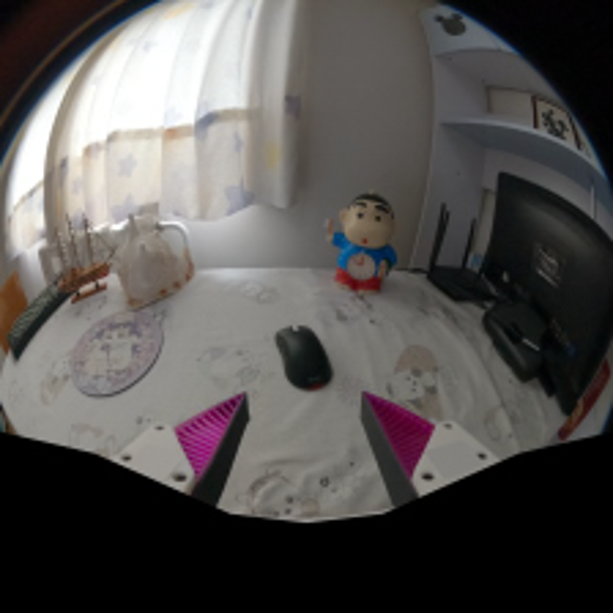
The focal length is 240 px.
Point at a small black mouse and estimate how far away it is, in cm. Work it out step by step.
Location: (305, 359)
Endpoints: (285, 364), (324, 351)
Size in pixels = √((324 − 285)² + (364 − 351)²) = 41 px
True size ≈ 5.9 cm
Distance = focal length × true size / size in pixels = 240 × 5.9 / 41 = 34.5 cm
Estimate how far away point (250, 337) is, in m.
0.397
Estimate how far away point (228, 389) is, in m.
0.306
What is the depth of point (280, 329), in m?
0.401
